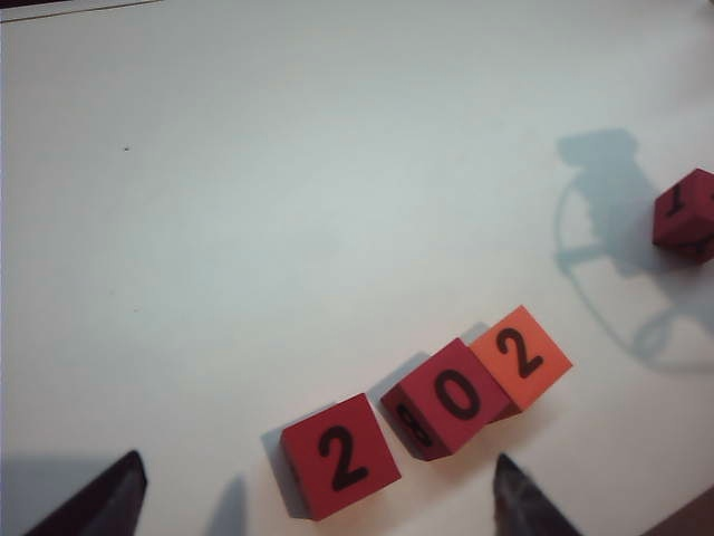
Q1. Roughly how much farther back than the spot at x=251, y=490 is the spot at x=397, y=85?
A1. approx. 16.4 cm

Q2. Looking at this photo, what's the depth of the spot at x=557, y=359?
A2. approx. 31.9 cm

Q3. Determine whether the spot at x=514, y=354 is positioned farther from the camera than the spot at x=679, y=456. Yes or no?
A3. no

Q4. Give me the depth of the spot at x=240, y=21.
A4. approx. 46.7 cm

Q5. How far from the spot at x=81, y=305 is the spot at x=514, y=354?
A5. approx. 28.1 cm

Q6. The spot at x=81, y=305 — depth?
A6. approx. 33.3 cm

